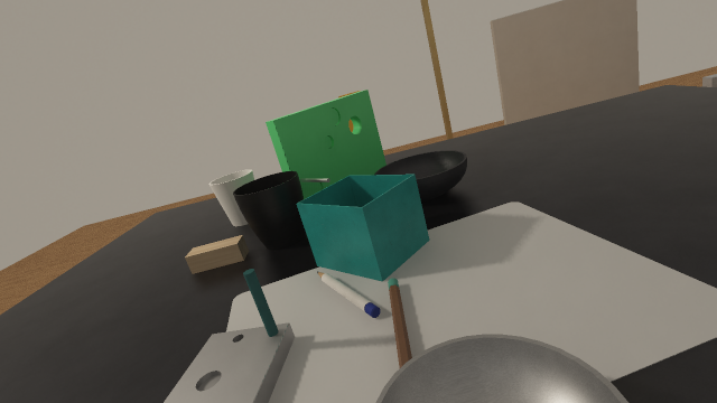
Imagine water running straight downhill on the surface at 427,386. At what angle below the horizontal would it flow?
~53°
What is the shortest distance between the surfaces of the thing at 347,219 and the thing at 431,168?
~61mm
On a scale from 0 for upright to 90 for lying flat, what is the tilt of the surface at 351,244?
~0°
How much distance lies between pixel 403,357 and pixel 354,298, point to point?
~94mm
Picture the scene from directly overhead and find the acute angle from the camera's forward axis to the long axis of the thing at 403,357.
~5°
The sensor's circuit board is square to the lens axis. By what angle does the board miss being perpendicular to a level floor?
~18°
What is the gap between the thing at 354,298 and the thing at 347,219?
~14mm
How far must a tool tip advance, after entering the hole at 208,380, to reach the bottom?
~4mm
